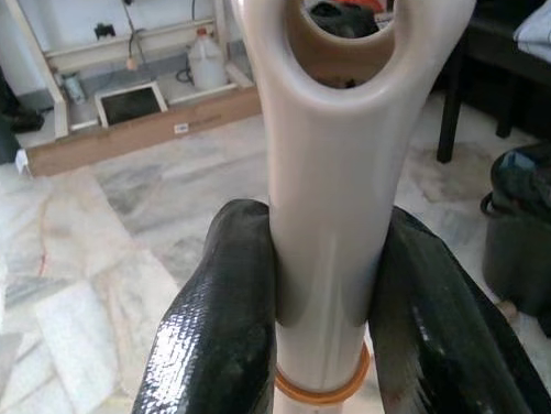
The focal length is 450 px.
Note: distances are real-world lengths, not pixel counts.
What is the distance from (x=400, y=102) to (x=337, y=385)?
7.6 centimetres

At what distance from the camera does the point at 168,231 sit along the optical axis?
1.216 m

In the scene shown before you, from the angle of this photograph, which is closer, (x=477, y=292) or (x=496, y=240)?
(x=477, y=292)

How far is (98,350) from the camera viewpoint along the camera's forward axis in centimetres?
95.1

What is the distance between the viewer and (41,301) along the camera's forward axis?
107.2cm

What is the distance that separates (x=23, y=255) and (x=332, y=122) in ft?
4.363

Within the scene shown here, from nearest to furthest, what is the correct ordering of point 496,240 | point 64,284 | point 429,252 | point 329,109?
point 329,109 → point 429,252 → point 496,240 → point 64,284

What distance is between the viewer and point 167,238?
119.3 cm

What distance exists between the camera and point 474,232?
1089 mm

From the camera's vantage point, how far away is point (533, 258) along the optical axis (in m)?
0.805

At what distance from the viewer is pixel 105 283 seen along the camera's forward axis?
109.4 cm

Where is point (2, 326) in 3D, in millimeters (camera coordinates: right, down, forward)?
(-613, 268, 1027)

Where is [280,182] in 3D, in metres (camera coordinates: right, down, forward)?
(0.001, -0.004, 0.071)

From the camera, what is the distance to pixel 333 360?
100 mm

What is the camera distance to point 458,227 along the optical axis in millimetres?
1110

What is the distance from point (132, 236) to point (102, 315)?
0.839 feet

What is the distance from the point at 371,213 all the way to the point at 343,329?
1.23 inches

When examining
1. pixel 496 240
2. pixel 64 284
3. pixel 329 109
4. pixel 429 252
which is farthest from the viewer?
pixel 64 284

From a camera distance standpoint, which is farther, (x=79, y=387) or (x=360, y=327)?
(x=79, y=387)

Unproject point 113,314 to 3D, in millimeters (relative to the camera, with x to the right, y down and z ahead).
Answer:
(-361, 239, 1017)

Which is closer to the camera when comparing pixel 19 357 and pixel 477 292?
pixel 477 292

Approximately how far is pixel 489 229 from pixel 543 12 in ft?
1.437

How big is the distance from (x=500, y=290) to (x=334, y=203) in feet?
3.170
